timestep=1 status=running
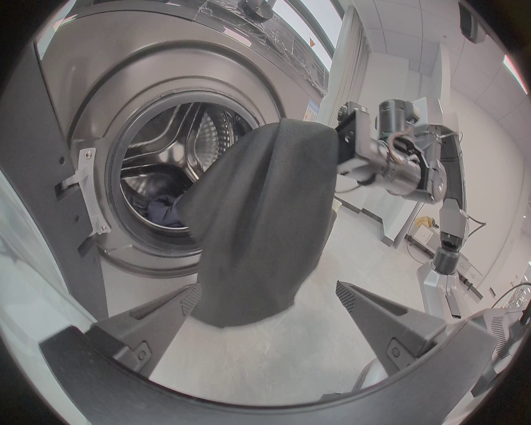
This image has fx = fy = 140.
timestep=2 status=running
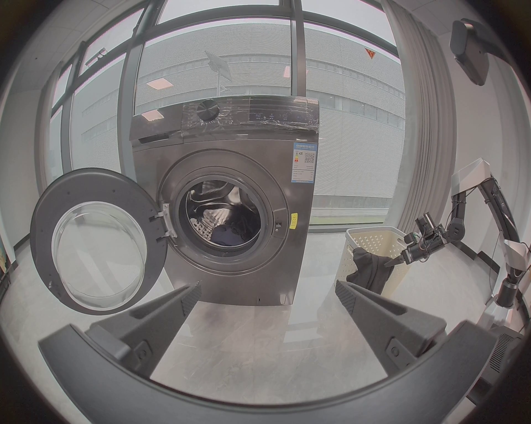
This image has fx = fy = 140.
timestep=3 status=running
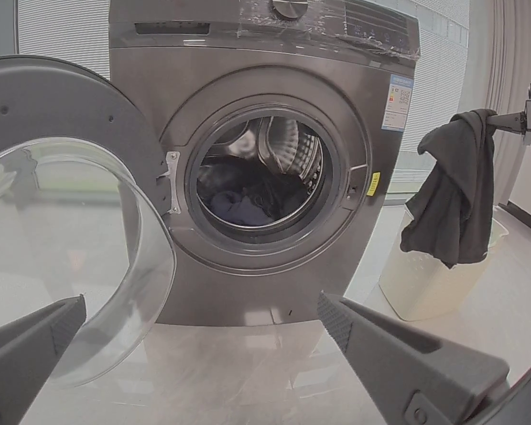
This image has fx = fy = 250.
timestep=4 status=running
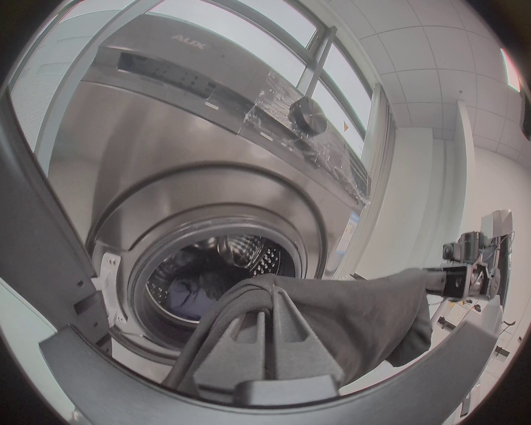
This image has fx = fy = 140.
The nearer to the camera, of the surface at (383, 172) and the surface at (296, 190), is the surface at (296, 190).
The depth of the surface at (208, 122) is 0.13 metres.
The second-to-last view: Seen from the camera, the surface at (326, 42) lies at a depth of 0.37 metres.
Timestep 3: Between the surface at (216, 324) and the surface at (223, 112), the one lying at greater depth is the surface at (216, 324).
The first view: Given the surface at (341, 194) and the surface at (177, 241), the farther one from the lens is the surface at (341, 194).
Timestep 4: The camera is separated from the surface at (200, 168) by 0.14 metres.
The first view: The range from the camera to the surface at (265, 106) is 0.25 metres.
